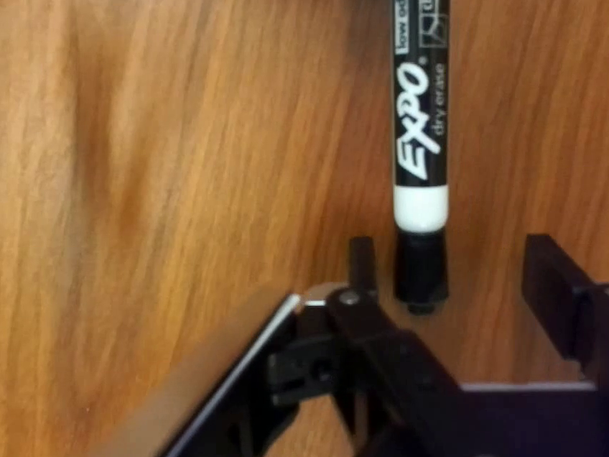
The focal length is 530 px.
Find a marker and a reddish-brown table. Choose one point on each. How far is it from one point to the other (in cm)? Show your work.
Marker: pixel (422, 121), depth ~ 14.6 cm
Reddish-brown table: pixel (157, 250), depth ~ 16.4 cm
Offset across the image ~ 8.9 cm
Depth offset = 16.4 - 14.6 = 1.8 cm
Total distance = sqrt(offset across the image**2 + depth offset**2) = sqrt(8.9**2 + 1.8**2) = 9.1 cm
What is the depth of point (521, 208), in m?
0.17
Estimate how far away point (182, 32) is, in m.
0.15
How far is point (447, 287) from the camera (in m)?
0.17
